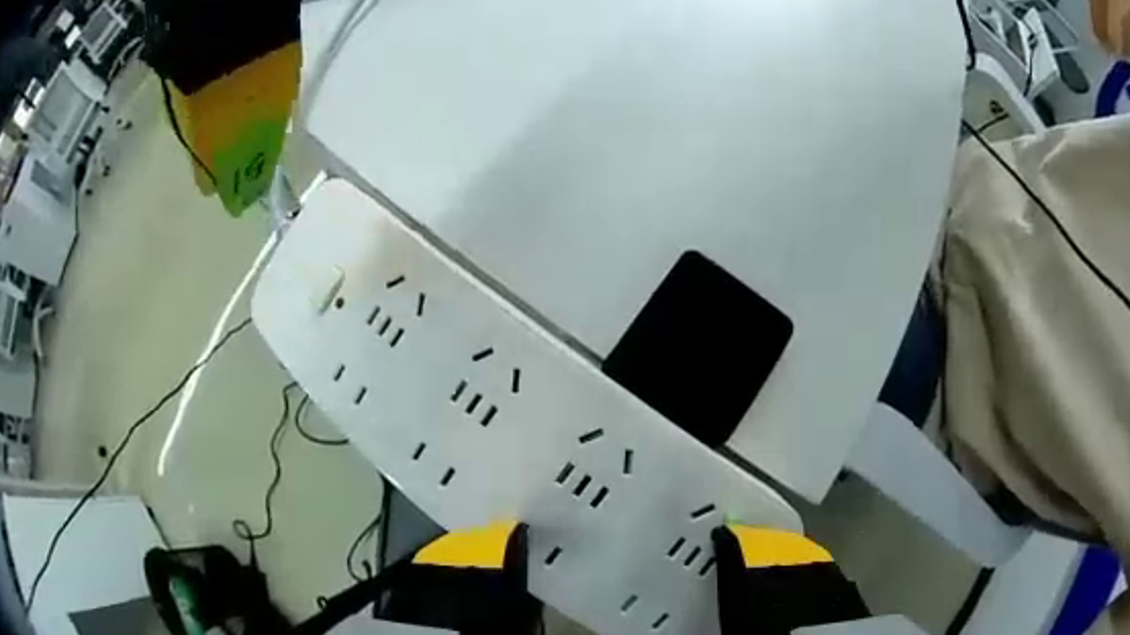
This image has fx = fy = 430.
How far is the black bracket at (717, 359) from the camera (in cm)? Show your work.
Actual size ≈ 5.0 cm
Opposite edges: (645, 307), (759, 389)
Size in pixels = sqrt((759 - 645)^2 + (389 - 307)^2) = 140 px
Depth = focal length * actual size / size in pixels = 430 * 5.0 / 140 = 15.4 cm
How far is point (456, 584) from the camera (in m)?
0.070
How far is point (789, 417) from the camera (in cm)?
14.2
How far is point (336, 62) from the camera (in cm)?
17.1
